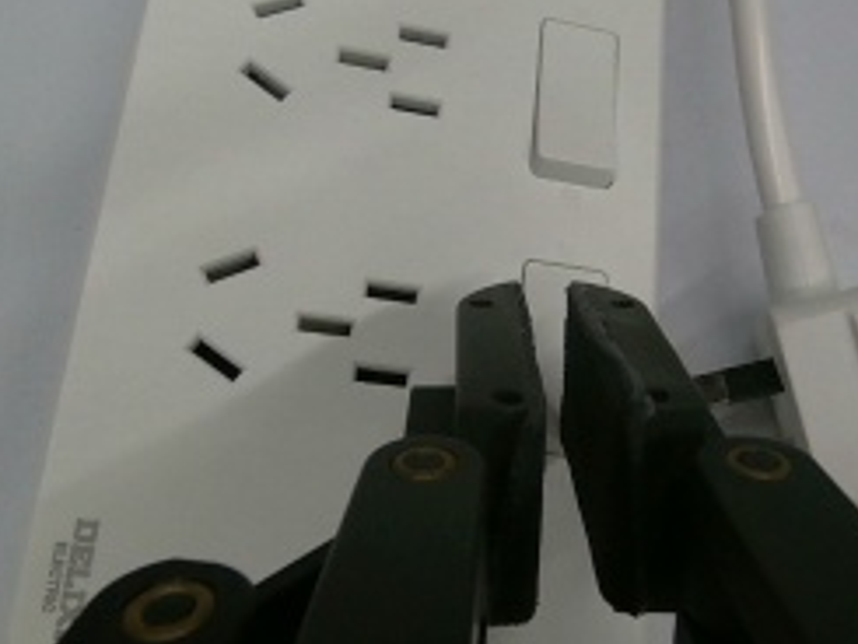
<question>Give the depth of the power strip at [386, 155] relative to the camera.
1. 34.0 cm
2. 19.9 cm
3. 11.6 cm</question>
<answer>3</answer>
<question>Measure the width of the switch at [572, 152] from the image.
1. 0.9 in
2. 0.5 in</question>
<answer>2</answer>
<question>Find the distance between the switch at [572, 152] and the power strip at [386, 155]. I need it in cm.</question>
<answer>2.9 cm</answer>
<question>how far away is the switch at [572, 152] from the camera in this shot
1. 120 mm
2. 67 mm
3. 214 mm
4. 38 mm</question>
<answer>1</answer>
